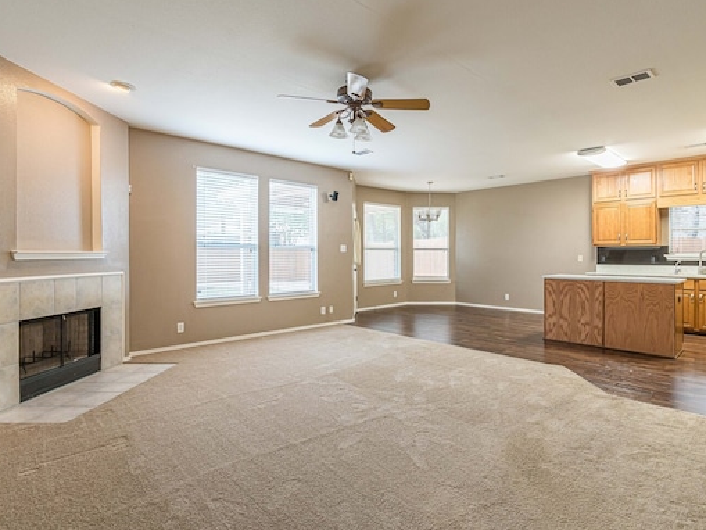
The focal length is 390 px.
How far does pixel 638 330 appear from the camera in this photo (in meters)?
4.49

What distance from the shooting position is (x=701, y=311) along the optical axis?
535 centimetres

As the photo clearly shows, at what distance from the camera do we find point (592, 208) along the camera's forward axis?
6.66 m

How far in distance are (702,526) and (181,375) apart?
13.6 feet

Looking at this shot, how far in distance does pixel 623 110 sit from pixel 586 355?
9.28 feet

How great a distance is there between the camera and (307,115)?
168 inches

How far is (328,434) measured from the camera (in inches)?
106

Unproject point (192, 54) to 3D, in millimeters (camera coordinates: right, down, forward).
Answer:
(-1229, -1630, 3058)

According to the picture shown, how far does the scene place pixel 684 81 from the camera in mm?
3100

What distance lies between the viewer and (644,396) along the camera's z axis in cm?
316

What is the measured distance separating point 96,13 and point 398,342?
14.9ft

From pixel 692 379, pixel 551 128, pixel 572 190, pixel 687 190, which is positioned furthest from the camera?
pixel 572 190

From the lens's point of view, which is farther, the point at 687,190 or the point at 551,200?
the point at 551,200

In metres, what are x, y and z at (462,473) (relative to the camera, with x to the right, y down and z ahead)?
(0.62, 1.16, 2.14)

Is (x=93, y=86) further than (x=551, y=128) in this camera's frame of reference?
No

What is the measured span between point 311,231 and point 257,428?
4.11 meters

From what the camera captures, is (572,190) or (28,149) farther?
(572,190)

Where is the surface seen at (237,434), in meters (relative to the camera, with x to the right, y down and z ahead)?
(-0.77, 1.16, 2.76)

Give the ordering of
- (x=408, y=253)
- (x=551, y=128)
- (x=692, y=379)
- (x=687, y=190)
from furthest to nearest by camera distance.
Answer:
(x=408, y=253) > (x=687, y=190) > (x=551, y=128) > (x=692, y=379)

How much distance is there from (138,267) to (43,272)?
48.0 inches

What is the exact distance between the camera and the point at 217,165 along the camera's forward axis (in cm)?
550

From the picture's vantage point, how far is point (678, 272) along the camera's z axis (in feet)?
18.9

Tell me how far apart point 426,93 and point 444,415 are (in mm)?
2853
